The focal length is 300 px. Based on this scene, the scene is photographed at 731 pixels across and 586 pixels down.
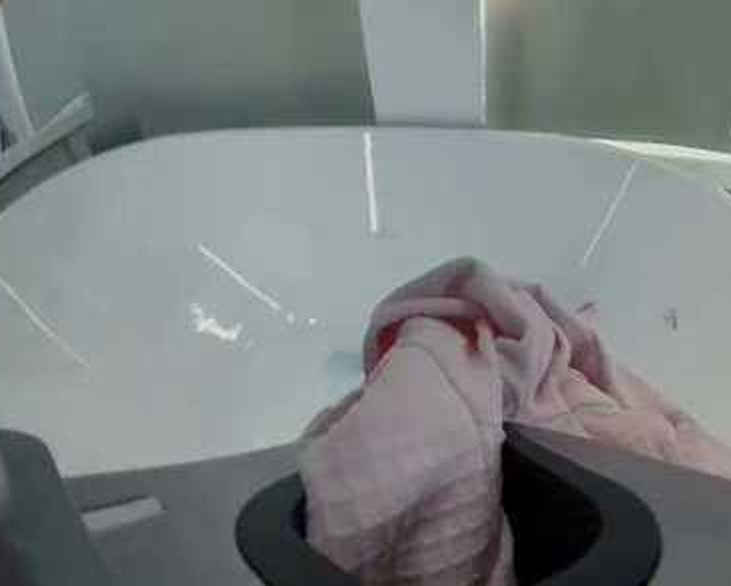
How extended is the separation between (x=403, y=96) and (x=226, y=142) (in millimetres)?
384

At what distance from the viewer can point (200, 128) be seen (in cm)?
76.9

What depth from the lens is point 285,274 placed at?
72.0 centimetres

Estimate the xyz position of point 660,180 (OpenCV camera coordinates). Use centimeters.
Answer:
(42.0, -16.8, 28.4)

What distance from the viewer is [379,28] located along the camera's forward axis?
0.413 meters

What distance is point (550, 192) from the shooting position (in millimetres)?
444

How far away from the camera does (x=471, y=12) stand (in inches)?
13.76

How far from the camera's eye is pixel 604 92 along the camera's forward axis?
45.0cm

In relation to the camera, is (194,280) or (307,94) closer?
(307,94)

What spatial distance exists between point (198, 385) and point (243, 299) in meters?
0.219

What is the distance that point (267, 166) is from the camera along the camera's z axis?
2.016 ft

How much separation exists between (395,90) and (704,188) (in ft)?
1.735

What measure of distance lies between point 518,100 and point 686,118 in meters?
0.456

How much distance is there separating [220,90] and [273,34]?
0.682 ft

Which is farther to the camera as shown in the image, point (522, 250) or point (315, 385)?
point (315, 385)

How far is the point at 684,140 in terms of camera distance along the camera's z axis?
42.9 centimetres

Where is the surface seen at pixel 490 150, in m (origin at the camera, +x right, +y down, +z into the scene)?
(0.210, -0.254, 0.463)

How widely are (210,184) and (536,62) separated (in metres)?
0.758

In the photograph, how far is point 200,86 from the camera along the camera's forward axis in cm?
68.2

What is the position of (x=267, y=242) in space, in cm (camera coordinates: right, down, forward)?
(-22.2, -11.2, 69.3)

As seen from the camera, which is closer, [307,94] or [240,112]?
[307,94]
